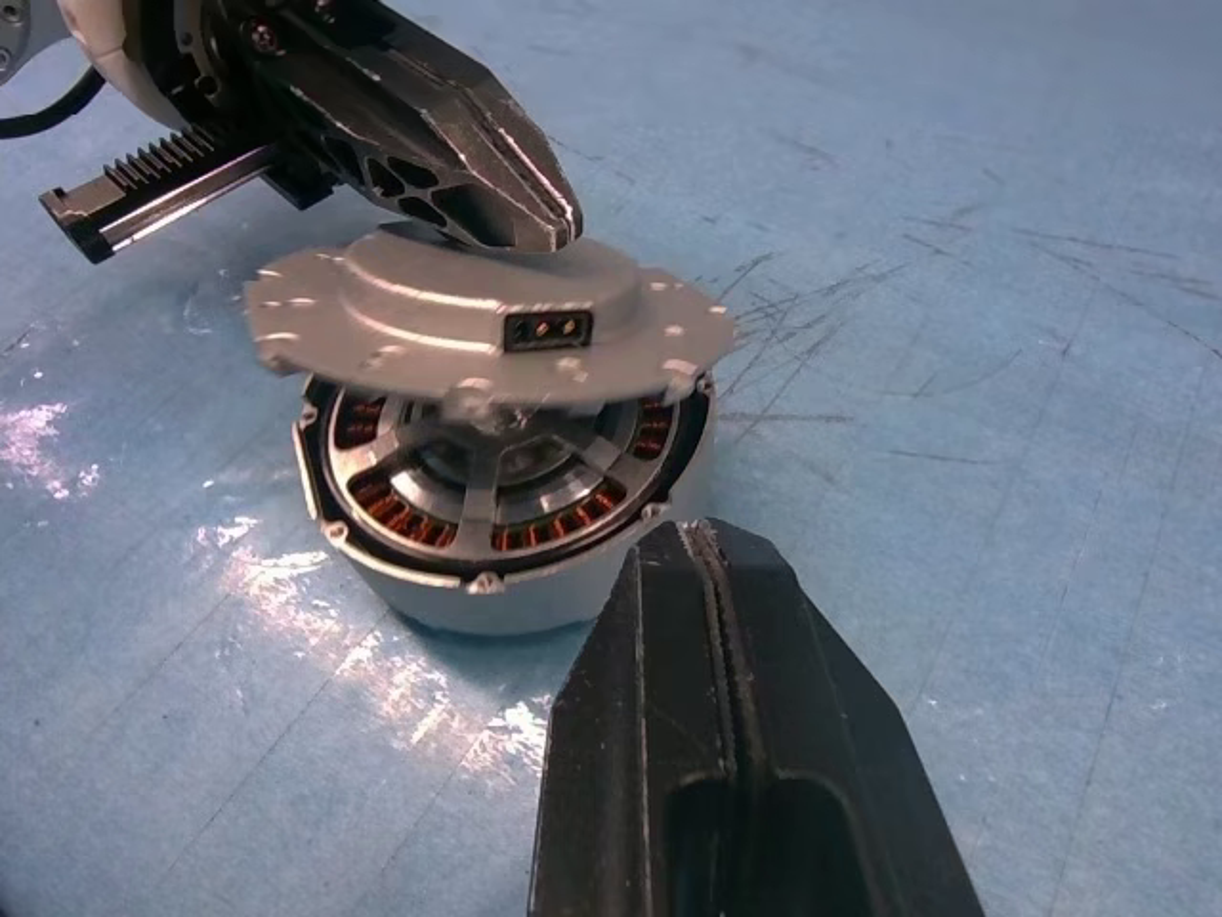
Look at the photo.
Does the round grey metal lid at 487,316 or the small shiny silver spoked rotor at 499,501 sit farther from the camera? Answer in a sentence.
Depth comparison of the round grey metal lid at 487,316 and the small shiny silver spoked rotor at 499,501: the farther is the small shiny silver spoked rotor.

